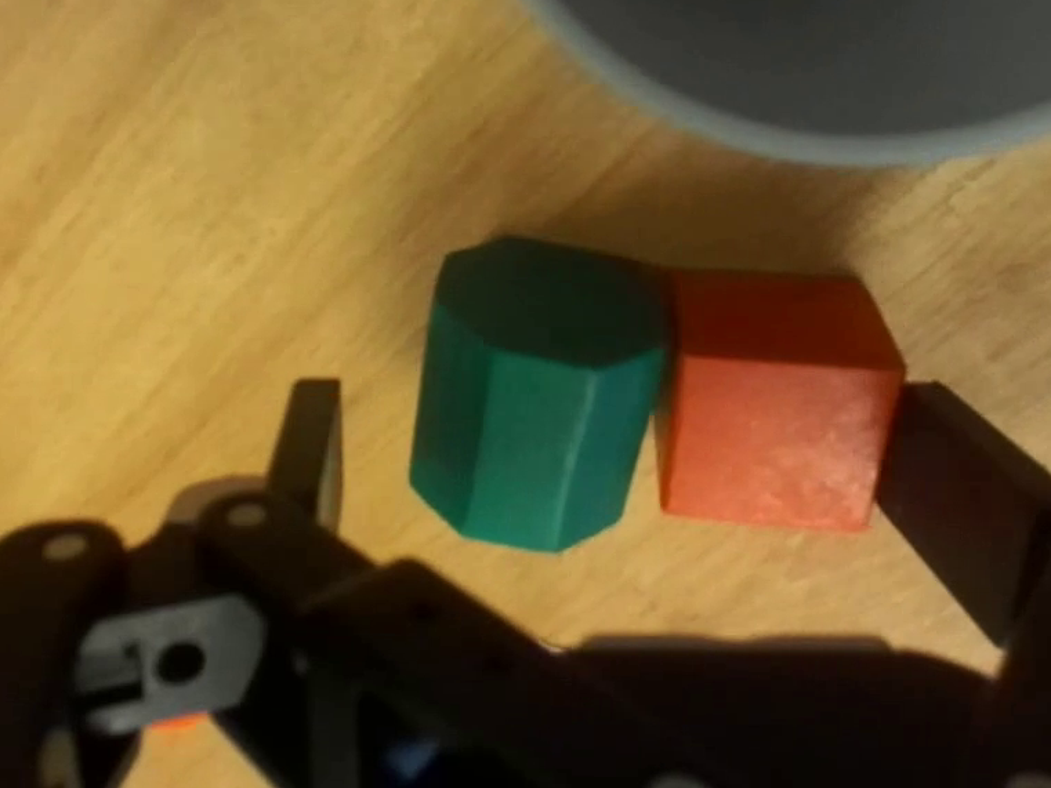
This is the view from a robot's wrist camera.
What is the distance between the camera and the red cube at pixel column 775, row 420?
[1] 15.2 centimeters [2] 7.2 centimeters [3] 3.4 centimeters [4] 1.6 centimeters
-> [1]
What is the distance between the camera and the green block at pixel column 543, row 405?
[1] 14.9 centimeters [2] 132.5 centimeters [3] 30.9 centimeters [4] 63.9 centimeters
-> [1]
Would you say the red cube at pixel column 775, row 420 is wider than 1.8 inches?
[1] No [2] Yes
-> [1]
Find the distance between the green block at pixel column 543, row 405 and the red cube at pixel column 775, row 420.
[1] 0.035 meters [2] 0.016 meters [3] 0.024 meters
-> [1]
